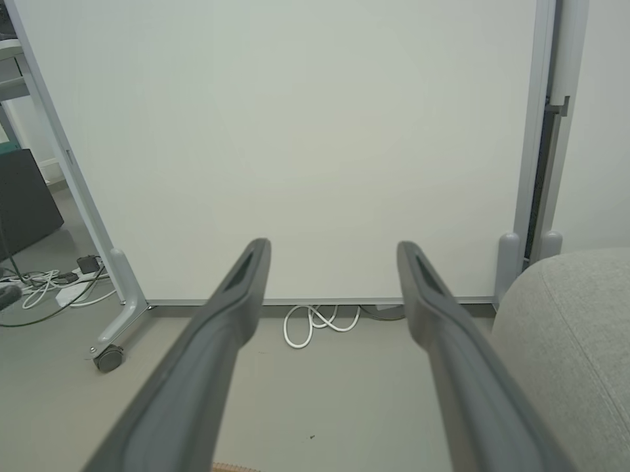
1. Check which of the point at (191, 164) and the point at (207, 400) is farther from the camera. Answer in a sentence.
I'd go with the point at (191, 164).
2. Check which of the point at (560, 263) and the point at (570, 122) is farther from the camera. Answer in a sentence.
I'd go with the point at (570, 122).
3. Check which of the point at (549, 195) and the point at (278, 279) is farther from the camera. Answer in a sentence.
I'd go with the point at (278, 279).
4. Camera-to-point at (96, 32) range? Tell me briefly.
Roughly 627 mm from the viewpoint.
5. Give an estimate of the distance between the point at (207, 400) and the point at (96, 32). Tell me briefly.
Close to 813 mm.
